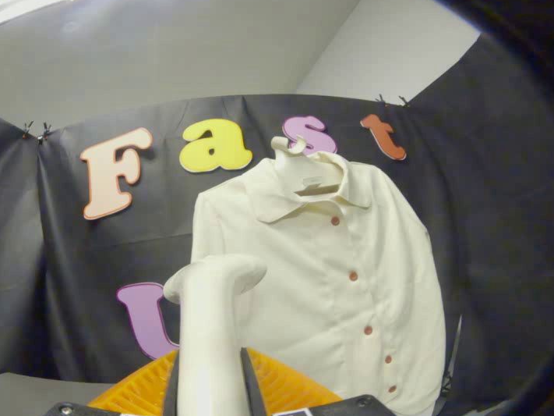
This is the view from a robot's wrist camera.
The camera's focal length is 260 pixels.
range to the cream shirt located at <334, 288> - 340 mm.
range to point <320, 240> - 372 mm.
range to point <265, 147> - 865 mm.
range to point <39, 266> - 443 mm.
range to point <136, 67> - 1578 mm.
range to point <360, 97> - 1761 mm.
